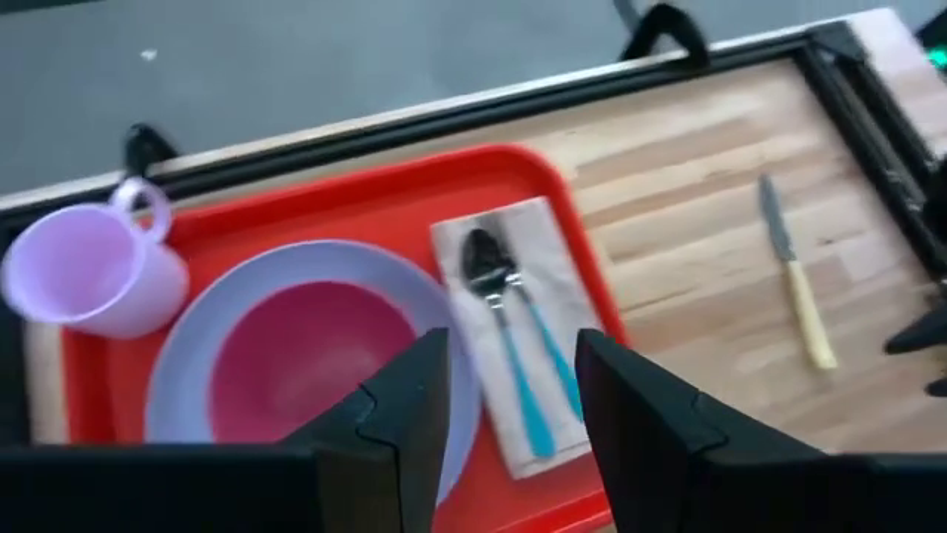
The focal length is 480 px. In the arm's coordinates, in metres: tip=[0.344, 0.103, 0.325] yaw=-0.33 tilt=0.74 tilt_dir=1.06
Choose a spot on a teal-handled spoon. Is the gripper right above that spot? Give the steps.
Teal-handled spoon: pixel (483, 261)
Where the gripper would land: (430, 432)
Offset right in the picture ≈ 0.043 m
Offset up in the picture ≈ 0.150 m
Picture right, in the arm's axes = (cos(yaw), sin(yaw)) = (cos(-0.33), sin(-0.33)) = (0.946, -0.324)
Picture up, in the arm's axes = (-sin(yaw), cos(yaw)) = (0.324, 0.946)
Move = offset right × picture right + offset up × picture up = 0.043 × (0.946, -0.324) + 0.150 × (0.324, 0.946) = (0.089, 0.128) m
Goal = tip + move = (0.344, 0.103) + (0.089, 0.128) = (0.433, 0.231) m
Distance to move = √(0.089² + 0.128²) = 0.156 m
Lined up (within 0.02 m)? 0.156 ≥ 0.02, so no
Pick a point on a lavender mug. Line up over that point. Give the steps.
Lavender mug: pixel (89, 270)
Where the gripper would land: (430, 432)
Offset right in the picture ≈ -0.285 m
Offset up in the picture ≈ 0.122 m
Picture right, in the arm's axes = (cos(yaw), sin(yaw)) = (cos(-0.33), sin(-0.33)) = (0.946, -0.324)
Picture up, in the arm's axes = (-sin(yaw), cos(yaw)) = (0.324, 0.946)
Move = offset right × picture right + offset up × picture up = -0.285 × (0.946, -0.324) + 0.122 × (0.324, 0.946) = (-0.230, 0.208) m
Goal = tip + move = (0.344, 0.103) + (-0.230, 0.208) = (0.114, 0.311) m
Distance to move = √((-0.230)² + 0.208²) = 0.310 m
Lined up already (within 0.02 m)? 0.310 ≥ 0.02, so no
